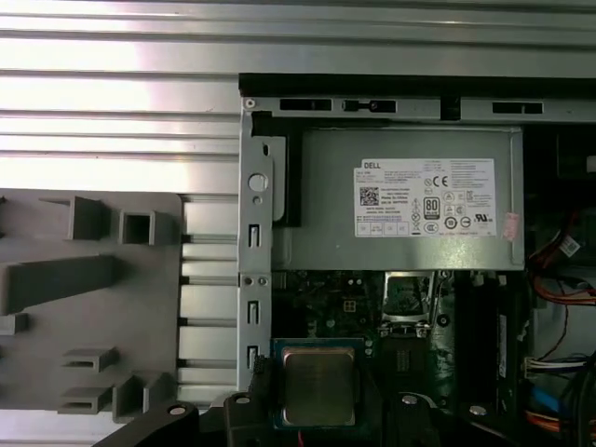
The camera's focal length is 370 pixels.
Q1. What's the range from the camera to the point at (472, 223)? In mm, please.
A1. 200 millimetres

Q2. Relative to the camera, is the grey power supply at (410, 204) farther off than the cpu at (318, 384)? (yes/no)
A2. yes

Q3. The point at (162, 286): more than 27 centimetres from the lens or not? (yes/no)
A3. yes

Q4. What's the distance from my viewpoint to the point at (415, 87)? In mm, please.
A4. 189 millimetres

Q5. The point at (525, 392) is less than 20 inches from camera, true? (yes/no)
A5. yes

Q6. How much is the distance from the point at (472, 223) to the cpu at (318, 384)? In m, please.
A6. 0.121 metres

